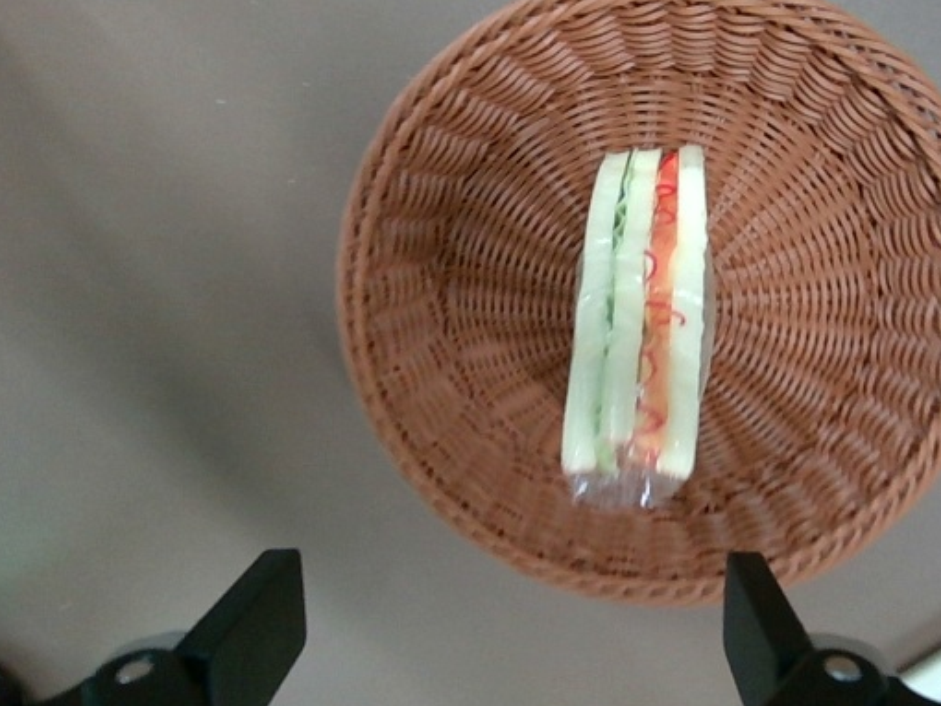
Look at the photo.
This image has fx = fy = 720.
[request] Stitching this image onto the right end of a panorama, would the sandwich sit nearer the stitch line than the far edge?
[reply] no
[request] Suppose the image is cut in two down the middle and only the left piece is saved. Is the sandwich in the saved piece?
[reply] no
